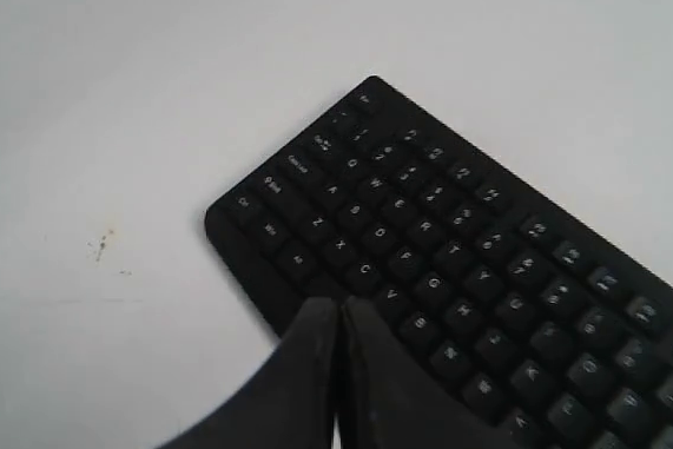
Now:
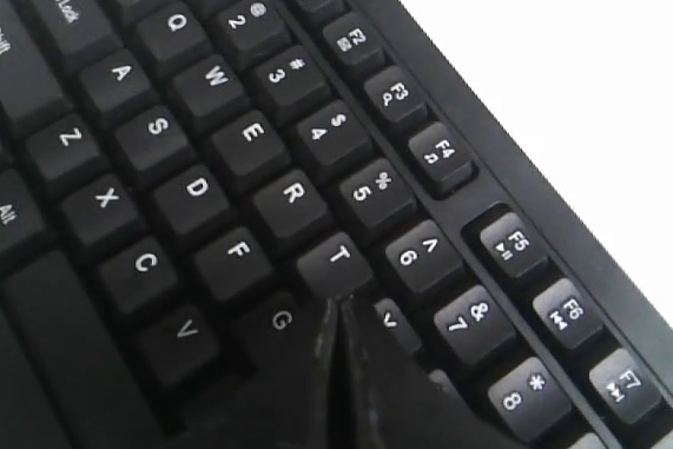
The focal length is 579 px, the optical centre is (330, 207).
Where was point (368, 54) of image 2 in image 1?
[445, 158]
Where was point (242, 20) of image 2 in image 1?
[382, 155]
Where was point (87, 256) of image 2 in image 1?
[338, 271]
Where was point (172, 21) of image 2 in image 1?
[350, 163]
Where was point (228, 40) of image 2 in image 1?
[378, 165]
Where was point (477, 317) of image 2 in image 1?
[525, 263]
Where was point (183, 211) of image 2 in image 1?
[375, 244]
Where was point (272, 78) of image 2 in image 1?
[402, 178]
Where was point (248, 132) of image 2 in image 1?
[397, 204]
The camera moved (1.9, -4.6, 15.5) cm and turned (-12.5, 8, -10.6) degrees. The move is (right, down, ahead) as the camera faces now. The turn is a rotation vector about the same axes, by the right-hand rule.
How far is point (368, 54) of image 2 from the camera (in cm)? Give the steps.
In image 1: (445, 158)
Lens distortion: small
With the camera's turn undone = (445, 158) rotated by (12.5, -8, 10.6) degrees = (385, 44)
Shift in x = 385 - 368 = 17 px
Pixels from centre = 385 - 330 = 55 px
Depth = (focal length · move right - pixels from centre · move ahead) / shift = (579 · 1.9 - 55 · 15.5) / 17 = (1100.1 - 852.5) / 17 = 247.6 / 17 = 14.6 cm
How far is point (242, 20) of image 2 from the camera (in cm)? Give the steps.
In image 1: (382, 155)
Lens distortion: small
With the camera's turn undone = (382, 155) rotated by (12.5, -8, 10.6) degrees = (323, 27)
Shift in x = 323 - 242 = 81 px
Pixels from centre = 323 - 330 = -7 px
Depth = (focal length · move right - pixels from centre · move ahead) / shift = (579 · 1.9 - (-7) · 15.5) / 81 = (1100.1 - (-108.5)) / 81 = 1208.6 / 81 = 14.9 cm
